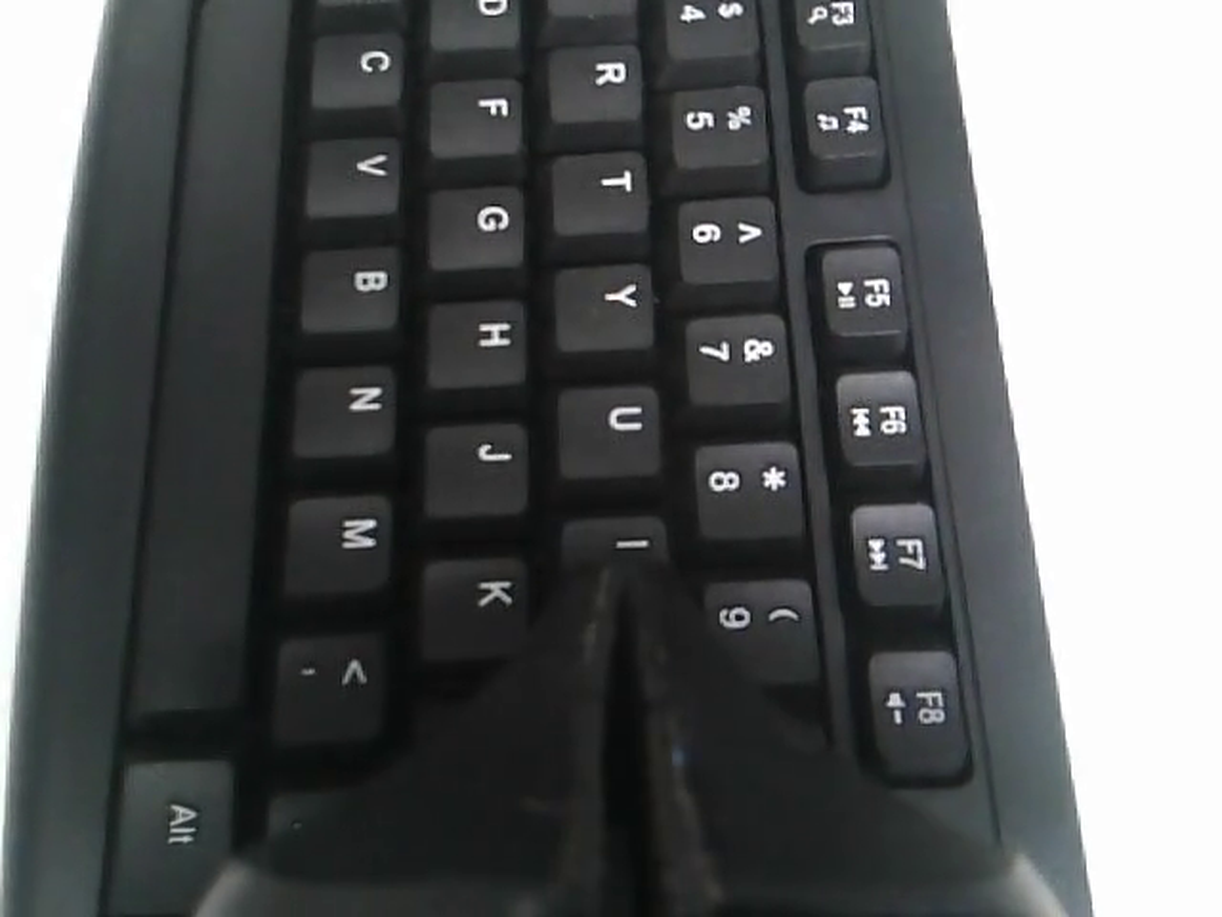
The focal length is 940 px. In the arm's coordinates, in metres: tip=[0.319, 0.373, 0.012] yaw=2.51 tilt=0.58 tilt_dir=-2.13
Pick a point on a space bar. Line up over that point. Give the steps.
Space bar: pixel (193, 616)
Spot straight below the gripper: (621, 683)
Gap right in the image ≈ -0.058 m
Gap up in the image ≈ 0.008 m
Image right, in the arm's axes = (cos(yaw), sin(yaw)) = (cos(2.51), sin(2.51)) = (-0.807, 0.590)
Image up, in the arm's axes = (-sin(yaw), cos(yaw)) = (-0.590, -0.807)
Move = gap right · image right + gap up · image up = -0.058 · (-0.807, 0.590) + 0.008 · (-0.590, -0.807) = (0.042, -0.041) m
Target = tip + move = (0.319, 0.373) + (0.042, -0.041) = (0.361, 0.332) m
Length of the move = √(0.042² + (-0.041)²) = 0.059 m
Lined up already (within 0.02 m)? 0.059 ≥ 0.02, so no
